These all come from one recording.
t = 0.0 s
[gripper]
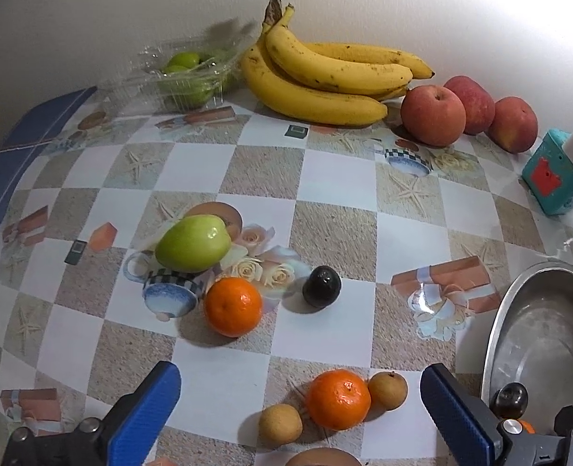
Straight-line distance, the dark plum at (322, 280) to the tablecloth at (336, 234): 2.1 in.
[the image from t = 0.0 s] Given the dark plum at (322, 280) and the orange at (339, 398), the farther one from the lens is the dark plum.
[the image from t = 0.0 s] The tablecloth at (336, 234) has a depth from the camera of 8.8 in.
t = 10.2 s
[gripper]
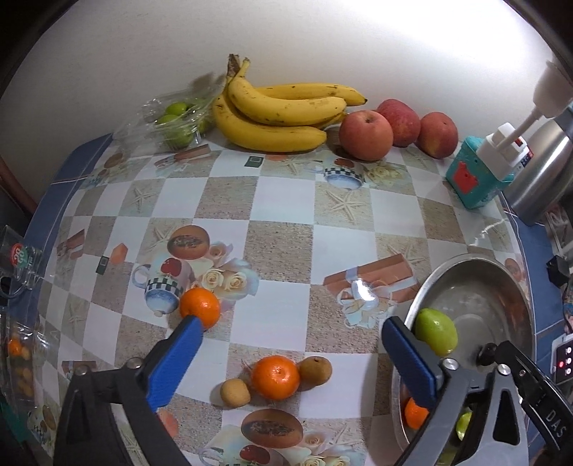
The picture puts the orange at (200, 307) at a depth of 6.5 in.
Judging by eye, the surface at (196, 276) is 8.1 in from the camera.
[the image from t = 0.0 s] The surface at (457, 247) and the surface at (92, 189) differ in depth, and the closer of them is the surface at (457, 247).
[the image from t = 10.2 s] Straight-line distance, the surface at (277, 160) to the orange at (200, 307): 8.1 in.
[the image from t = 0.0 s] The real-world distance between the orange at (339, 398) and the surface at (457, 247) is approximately 6.6 in.
